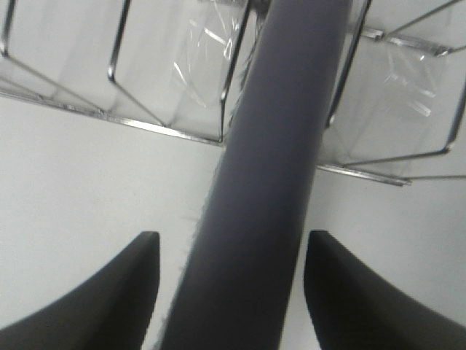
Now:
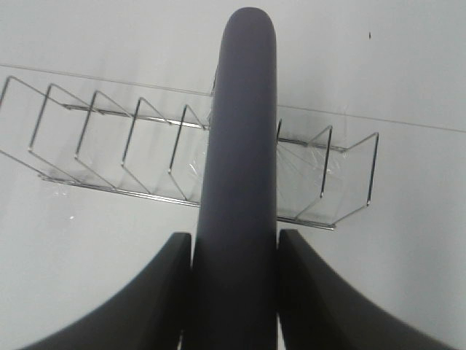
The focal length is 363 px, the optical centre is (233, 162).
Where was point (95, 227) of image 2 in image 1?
[19, 160]
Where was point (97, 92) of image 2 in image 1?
out of view
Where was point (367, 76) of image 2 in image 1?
out of view
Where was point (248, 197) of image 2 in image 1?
moved
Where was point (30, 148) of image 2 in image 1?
out of view
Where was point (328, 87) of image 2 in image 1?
out of view
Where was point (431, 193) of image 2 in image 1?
out of view
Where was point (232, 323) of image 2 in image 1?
moved
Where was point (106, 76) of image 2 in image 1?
out of view
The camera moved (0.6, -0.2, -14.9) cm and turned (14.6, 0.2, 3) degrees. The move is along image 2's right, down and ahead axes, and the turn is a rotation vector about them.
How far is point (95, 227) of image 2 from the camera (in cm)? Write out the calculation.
In image 1: (19, 160)
Lens distortion: small
Without the rotation = (19, 160) rotated by (-14.6, -0.2, -3) degrees = (12, 266)
Shift in x = 12 - 95 = -83 px
Pixels from centre = 12 - 233 = -221 px
Depth = (focal length · move right - pixels from centre · move ahead) / shift = (363 · 0.6 - (-221) · (-14.9)) / (-83) = (217.8 - 3292.9) / (-83) = -3075.1 / (-83) = 37.0 cm
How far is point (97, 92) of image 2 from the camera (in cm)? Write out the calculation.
In image 1: out of view, so can't triangulate
Depth by eye ≈ 39.6 cm
